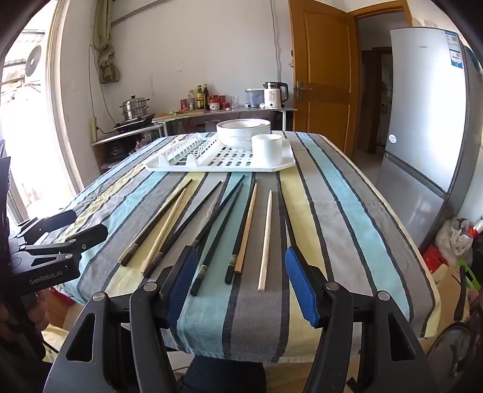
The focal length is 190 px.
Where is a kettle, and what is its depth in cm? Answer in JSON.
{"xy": [272, 93], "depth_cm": 131.1}
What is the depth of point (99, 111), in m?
1.26
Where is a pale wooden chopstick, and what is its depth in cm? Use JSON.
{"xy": [262, 279], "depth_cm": 18.2}
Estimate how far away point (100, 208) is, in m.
0.31
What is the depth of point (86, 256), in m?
0.20
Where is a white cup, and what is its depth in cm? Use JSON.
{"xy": [265, 145], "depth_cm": 37.2}
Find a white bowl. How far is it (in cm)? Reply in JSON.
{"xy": [235, 134], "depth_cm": 45.6}
